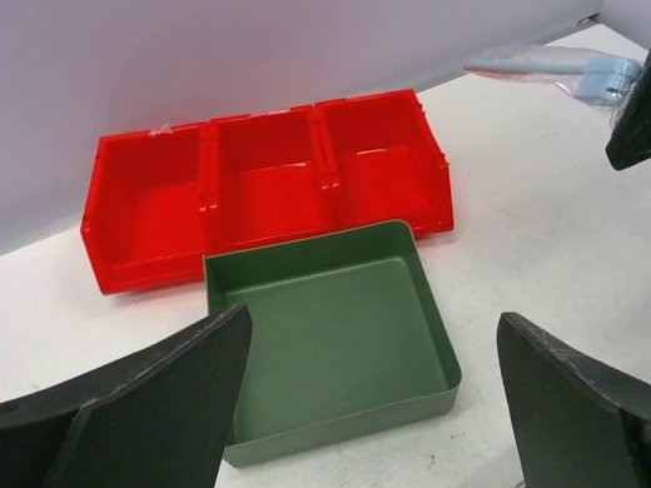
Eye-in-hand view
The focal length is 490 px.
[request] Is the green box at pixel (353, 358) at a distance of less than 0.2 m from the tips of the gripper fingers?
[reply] No
